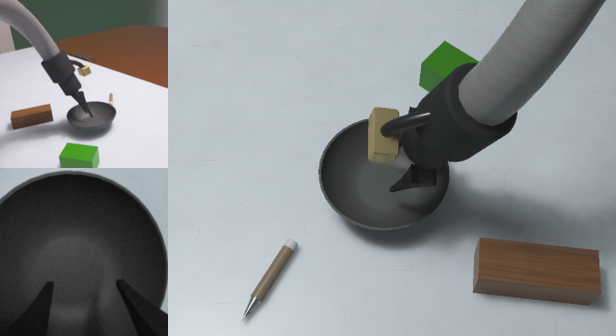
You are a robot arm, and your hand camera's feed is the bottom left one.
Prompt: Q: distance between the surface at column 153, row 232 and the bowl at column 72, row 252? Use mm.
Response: 74 mm

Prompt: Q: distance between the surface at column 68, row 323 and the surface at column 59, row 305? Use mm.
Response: 18 mm

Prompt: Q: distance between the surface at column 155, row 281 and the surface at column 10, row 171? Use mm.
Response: 174 mm

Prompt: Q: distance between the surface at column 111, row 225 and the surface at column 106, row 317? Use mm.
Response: 84 mm

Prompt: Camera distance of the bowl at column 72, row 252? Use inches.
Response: 6.0 in

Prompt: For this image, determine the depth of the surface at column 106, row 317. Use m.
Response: 0.149 m

